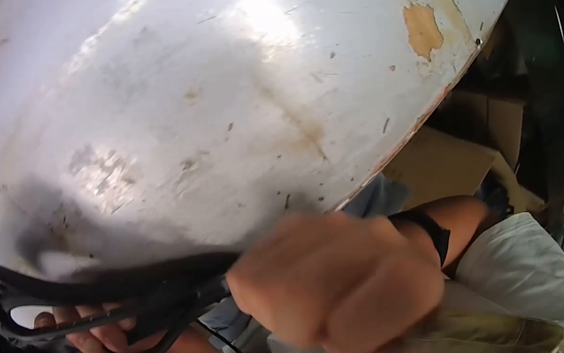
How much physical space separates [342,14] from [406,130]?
0.096m

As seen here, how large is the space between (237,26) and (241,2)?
0.015m

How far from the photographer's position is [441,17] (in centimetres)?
18.1

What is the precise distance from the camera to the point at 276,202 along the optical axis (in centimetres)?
19.5

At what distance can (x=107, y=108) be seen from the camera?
0.143 meters

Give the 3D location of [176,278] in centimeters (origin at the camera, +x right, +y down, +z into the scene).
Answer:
(-6.5, 6.8, 17.5)

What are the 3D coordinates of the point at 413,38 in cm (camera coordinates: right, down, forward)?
(9.8, -9.3, 17.9)

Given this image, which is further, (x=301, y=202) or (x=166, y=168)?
(x=301, y=202)

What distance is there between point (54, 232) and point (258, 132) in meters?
0.162

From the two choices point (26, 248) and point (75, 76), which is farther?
point (26, 248)

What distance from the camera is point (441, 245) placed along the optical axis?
0.238 m

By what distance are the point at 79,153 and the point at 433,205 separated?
30.8cm

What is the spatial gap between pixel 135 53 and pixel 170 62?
0.84 inches

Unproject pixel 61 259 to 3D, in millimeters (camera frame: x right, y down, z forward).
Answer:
(-159, 71, 169)

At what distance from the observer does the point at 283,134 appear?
17.8 cm

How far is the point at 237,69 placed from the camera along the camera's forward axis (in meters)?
0.156

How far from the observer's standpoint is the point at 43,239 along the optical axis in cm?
16.0

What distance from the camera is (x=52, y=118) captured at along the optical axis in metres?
0.134

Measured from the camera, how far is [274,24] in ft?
0.500

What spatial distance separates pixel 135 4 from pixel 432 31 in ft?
0.676
